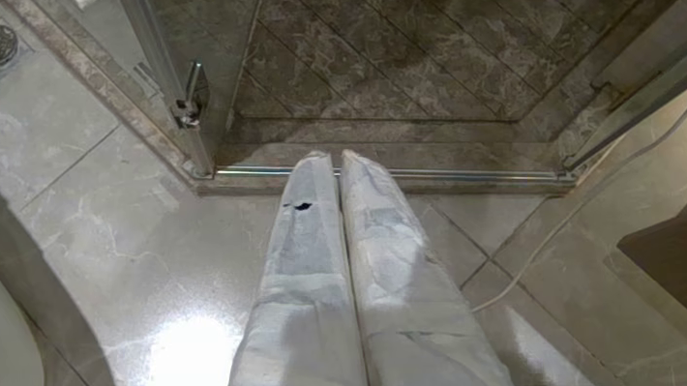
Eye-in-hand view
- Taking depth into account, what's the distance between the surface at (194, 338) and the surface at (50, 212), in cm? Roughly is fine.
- roughly 33 cm
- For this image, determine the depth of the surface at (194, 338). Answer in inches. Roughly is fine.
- It's about 39 in away.
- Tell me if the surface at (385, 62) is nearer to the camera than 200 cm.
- Yes.
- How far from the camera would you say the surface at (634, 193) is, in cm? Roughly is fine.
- Somewhere near 112 cm.
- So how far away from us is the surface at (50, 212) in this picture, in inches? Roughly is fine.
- I'd say 40 in.
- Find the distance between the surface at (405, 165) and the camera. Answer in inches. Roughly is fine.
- Around 42 in.
